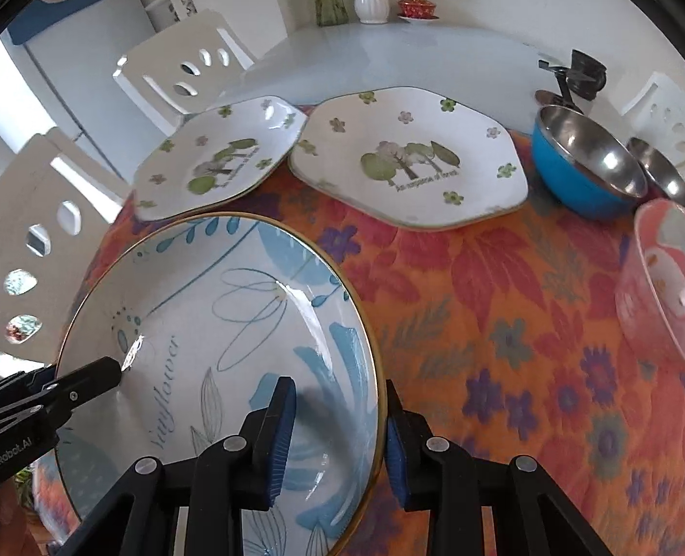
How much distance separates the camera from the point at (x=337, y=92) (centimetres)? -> Close to 35 cm.
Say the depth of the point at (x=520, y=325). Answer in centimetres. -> Around 17 cm.
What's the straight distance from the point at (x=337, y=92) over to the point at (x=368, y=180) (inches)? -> Around 8 in, point to point.
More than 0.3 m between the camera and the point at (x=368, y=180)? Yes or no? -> No
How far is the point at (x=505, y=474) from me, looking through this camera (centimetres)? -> Somewhere near 6 cm.
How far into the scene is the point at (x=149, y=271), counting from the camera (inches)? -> I'd say 6 in.
